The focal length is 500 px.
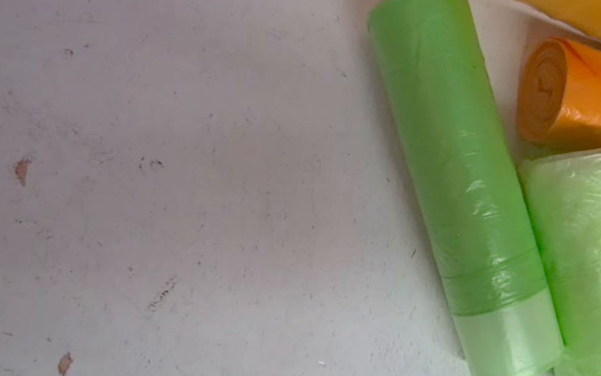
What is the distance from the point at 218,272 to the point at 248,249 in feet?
0.04

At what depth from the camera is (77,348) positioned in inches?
7.50

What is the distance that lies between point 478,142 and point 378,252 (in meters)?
0.06

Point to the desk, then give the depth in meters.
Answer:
(32, 239), 0.194 meters

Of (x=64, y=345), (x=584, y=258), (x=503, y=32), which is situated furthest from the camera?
(x=503, y=32)

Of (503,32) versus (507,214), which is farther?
(503,32)

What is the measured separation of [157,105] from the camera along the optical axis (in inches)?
8.08

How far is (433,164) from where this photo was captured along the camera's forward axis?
184 millimetres

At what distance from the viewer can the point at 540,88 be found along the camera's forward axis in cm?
20.8

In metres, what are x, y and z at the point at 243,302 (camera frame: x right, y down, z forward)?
(-0.019, 0.041, 0.198)

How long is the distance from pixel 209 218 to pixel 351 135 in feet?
0.21

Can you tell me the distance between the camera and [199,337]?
7.67 inches

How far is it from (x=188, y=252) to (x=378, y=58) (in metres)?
0.10

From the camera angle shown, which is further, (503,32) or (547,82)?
(503,32)

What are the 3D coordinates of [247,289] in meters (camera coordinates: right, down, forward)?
(-0.018, 0.036, 0.199)

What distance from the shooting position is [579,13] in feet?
0.67

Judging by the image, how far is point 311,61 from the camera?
0.705ft

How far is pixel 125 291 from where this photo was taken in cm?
19.5
